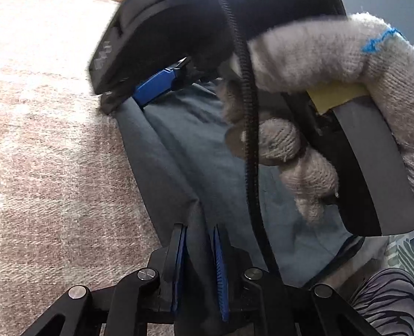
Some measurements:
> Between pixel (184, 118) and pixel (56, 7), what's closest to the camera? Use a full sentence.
Between pixel (184, 118) and pixel (56, 7), the one that comes first in depth is pixel (184, 118).
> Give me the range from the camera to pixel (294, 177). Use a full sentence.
From the lens, pixel (294, 177) is about 87mm away.
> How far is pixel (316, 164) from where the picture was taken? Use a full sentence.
The estimated depth of pixel (316, 164) from the camera is 81mm.
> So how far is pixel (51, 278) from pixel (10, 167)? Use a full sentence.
As the crow flies, pixel (51, 278) to pixel (10, 167) is 81mm.
